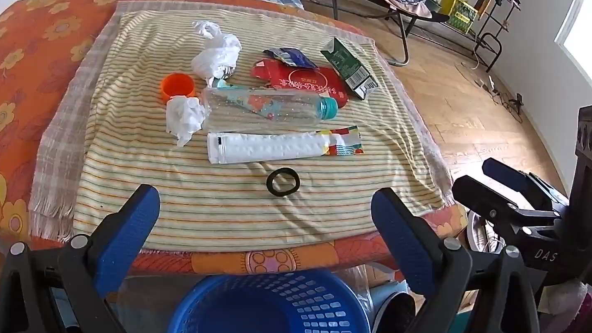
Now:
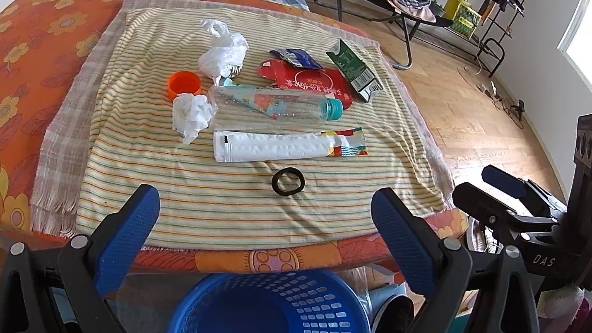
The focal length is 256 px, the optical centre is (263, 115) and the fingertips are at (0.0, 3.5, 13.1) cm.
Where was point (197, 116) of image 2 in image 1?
[190, 119]
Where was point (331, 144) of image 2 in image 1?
[326, 143]
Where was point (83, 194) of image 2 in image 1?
[79, 199]
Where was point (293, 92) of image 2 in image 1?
[287, 92]
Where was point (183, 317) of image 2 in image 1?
[182, 318]
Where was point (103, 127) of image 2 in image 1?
[98, 132]
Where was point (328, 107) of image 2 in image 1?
[323, 105]
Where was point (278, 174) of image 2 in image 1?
[273, 174]
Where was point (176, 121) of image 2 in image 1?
[169, 123]
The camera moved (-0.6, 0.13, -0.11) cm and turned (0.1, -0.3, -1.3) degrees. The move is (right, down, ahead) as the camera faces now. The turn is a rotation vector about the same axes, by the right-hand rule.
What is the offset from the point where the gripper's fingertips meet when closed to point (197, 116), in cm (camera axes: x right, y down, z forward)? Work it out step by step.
In image 1: (190, 119)
Lens distortion: small
Without the rotation = (190, 119) rotated by (-0.1, 0.3, 1.3) degrees = (191, 118)
Shift in x = 191 − 197 = -6 px, too small to triangulate
Estimated depth ≈ 25.3 cm
Right of the camera ≈ -6.7 cm
Down from the camera ≈ 0.1 cm
From the fingertips = (right, down, depth) − fingertips = (-6.7, 0.1, 25.3) − (0.0, 3.5, 13.1) = (-6.7, -3.4, 12.2) cm
Between the fingers? no
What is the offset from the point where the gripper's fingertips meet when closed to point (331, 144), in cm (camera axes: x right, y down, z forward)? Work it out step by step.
In image 1: (326, 143)
Lens distortion: small
Without the rotation = (326, 143) rotated by (-0.1, 0.3, 1.3) degrees = (327, 145)
Shift in x = 327 − 331 = -4 px, too small to triangulate
Estimated depth ≈ 33.9 cm
Right of the camera ≈ 9.3 cm
Down from the camera ≈ 4.0 cm
From the fingertips = (right, down, depth) − fingertips = (9.3, 4.0, 33.9) − (0.0, 3.5, 13.1) = (9.3, 0.5, 20.8) cm
Between the fingers? no
